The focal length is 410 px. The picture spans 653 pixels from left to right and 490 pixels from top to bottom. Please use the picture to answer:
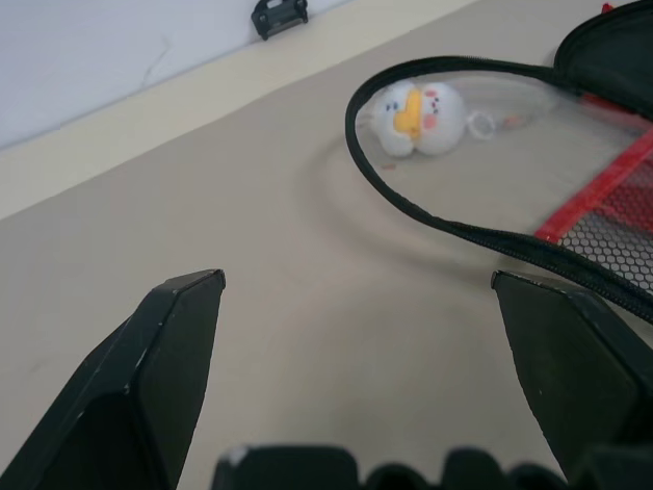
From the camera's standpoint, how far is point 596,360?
2.56 inches

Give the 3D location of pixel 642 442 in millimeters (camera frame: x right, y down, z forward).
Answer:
(47, 30, 60)

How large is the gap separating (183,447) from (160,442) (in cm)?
1.1

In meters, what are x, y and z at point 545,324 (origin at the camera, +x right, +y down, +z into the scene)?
(0.044, 0.016, 0.081)

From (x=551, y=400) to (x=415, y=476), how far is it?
0.038 meters

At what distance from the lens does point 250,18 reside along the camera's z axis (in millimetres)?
571

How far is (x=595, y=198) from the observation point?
21.1 cm

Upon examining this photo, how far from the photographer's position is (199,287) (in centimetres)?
8.3

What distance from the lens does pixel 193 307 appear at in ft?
0.263

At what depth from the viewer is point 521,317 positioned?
0.298ft

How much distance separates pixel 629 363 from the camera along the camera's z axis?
60mm

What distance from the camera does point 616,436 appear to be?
2.40 inches

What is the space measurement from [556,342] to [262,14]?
60.4 cm

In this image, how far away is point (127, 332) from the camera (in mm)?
66

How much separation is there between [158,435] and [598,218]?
8.50 inches

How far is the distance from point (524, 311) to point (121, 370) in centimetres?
8.1

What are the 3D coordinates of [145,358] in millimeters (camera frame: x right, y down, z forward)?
(-27, 17, 61)
